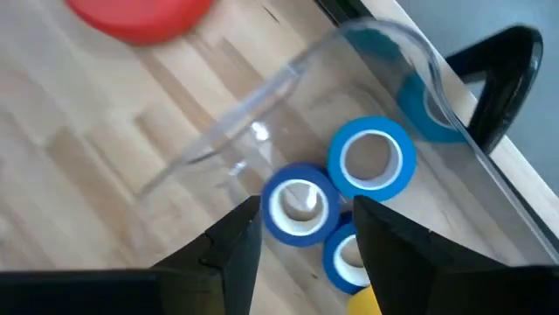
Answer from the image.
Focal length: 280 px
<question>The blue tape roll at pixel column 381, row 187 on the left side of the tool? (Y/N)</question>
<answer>N</answer>
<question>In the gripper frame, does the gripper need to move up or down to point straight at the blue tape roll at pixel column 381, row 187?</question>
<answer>down</answer>
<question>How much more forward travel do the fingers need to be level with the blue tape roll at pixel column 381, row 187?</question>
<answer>0.085 m</answer>
